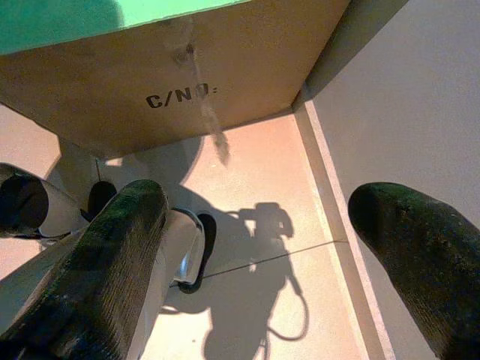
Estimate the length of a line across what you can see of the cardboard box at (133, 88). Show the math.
Real size: about 44.7 cm
Edges: (23, 113), (322, 47)
Apparent size = sqrt((322 - 23)^2 + (113 - 47)^2) = 306 px
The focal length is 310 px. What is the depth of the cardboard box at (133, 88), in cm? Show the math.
Depth = focal length * real size / apparent size = 310 * 44.7 / 306 = 45.3 cm
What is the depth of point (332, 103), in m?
0.62
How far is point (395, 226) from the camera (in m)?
0.08
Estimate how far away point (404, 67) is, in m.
0.39
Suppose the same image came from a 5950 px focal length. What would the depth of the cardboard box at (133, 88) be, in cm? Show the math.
Depth = focal length * real size / apparent size = 5950 * 44.7 / 306 = 869.2 cm
